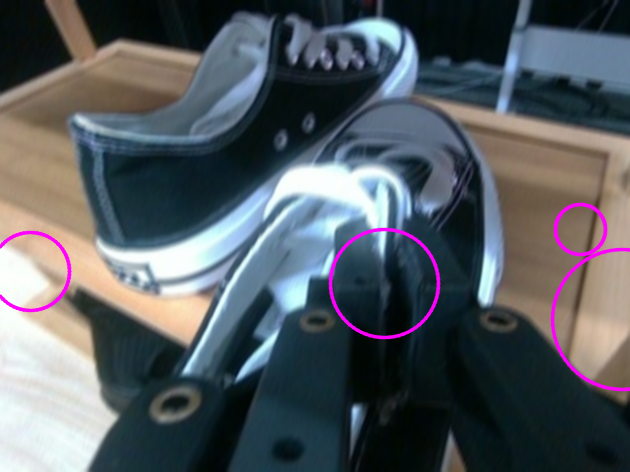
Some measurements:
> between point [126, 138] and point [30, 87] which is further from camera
It's point [30, 87].
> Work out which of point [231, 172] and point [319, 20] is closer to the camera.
Point [231, 172], by the look of it.
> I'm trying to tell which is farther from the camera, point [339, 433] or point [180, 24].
Point [180, 24] is the farther one.
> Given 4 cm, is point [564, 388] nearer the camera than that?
No.
